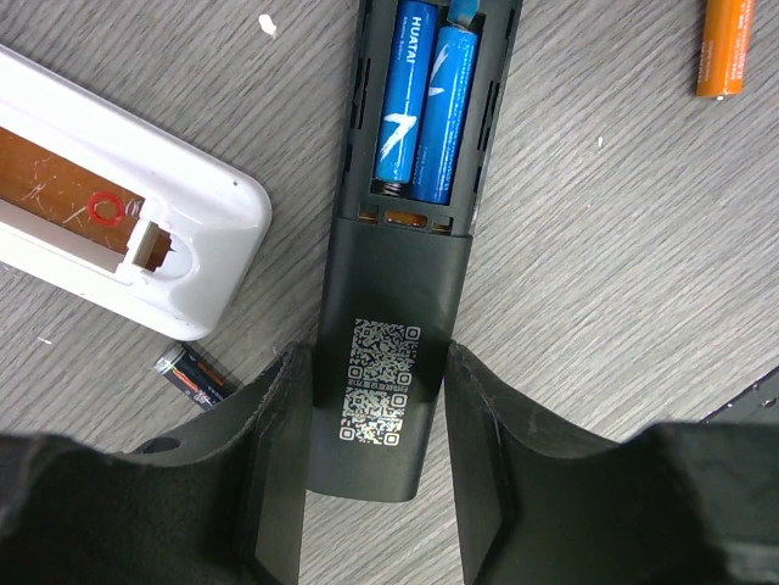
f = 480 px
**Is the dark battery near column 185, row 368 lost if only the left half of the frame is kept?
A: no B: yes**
A

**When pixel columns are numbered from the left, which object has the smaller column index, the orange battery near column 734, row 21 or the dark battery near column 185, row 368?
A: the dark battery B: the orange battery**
A

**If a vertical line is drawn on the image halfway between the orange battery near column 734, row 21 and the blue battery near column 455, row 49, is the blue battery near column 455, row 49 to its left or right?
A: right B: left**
B

